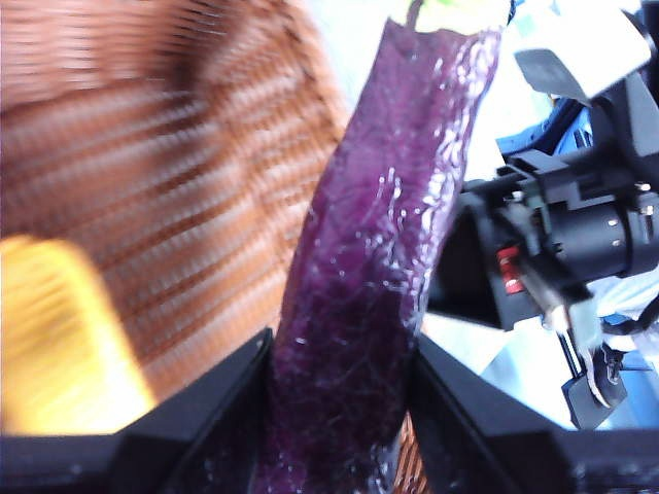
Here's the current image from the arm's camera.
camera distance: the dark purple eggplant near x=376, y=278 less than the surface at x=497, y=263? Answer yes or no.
yes

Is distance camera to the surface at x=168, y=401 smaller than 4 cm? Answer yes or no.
no

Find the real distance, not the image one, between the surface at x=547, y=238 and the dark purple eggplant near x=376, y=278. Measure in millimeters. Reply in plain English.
A straight line from the surface at x=547, y=238 to the dark purple eggplant near x=376, y=278 would be 150 mm long.

